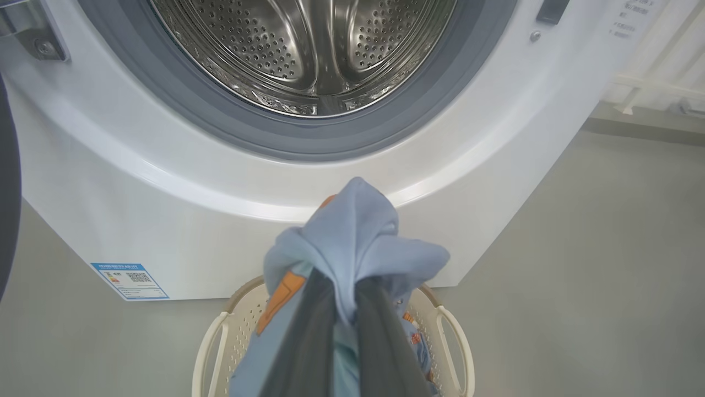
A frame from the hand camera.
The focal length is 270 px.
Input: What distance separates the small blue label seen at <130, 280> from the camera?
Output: Roughly 38.6 cm.
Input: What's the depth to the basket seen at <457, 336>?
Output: Its depth is about 33.4 cm.
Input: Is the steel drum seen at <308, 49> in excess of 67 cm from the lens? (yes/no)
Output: No.
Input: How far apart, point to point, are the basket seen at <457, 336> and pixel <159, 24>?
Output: About 46.2 cm, straight-line.
